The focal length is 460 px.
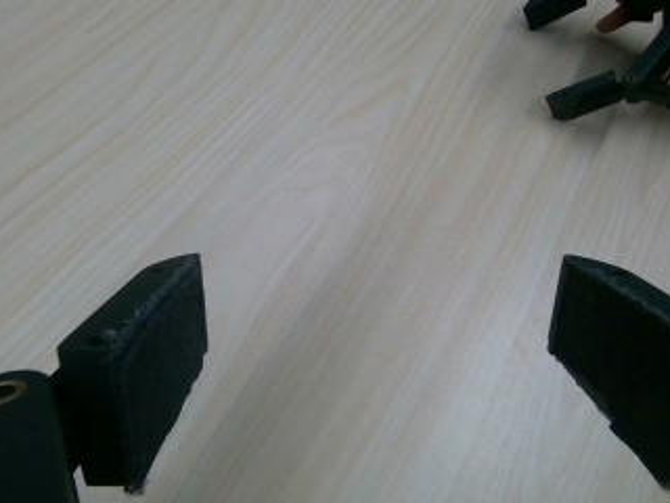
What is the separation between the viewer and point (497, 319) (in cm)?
24.0

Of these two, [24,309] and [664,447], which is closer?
[664,447]

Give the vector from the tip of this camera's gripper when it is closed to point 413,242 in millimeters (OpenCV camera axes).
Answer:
(33, -13, 140)

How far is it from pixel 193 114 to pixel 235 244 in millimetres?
91

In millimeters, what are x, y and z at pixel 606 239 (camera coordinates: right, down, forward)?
(163, -7, 271)

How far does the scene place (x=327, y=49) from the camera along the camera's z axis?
0.310 metres

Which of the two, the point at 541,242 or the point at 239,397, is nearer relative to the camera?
the point at 239,397

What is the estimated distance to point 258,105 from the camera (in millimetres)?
281

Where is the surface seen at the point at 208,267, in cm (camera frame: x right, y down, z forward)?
(-6.4, 0.8, 23.2)

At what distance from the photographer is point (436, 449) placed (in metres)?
0.209

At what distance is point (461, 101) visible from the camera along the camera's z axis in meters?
0.305

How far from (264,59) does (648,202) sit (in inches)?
10.39

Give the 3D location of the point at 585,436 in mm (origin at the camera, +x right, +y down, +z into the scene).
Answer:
(123, 91, 220)

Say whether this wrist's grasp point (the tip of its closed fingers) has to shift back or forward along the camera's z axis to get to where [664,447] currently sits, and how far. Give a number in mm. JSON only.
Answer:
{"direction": "back", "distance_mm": 46}

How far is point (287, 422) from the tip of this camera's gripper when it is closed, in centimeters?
12.0

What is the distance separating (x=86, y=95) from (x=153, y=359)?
0.254 m

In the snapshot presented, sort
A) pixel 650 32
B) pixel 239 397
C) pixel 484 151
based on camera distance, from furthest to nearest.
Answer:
1. pixel 650 32
2. pixel 484 151
3. pixel 239 397

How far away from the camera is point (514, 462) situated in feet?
0.691

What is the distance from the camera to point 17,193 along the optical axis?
236 millimetres

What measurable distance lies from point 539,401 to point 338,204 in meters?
0.146

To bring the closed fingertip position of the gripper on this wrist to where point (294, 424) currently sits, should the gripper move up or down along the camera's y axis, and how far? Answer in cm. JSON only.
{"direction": "down", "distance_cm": 7.1}

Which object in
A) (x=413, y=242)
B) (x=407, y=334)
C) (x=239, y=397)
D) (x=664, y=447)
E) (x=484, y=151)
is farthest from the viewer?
(x=484, y=151)

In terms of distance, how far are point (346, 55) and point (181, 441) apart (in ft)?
0.837

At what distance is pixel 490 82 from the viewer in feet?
1.041

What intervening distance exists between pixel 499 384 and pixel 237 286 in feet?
0.459

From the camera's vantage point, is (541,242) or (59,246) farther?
(541,242)

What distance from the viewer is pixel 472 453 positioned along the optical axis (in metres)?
0.210
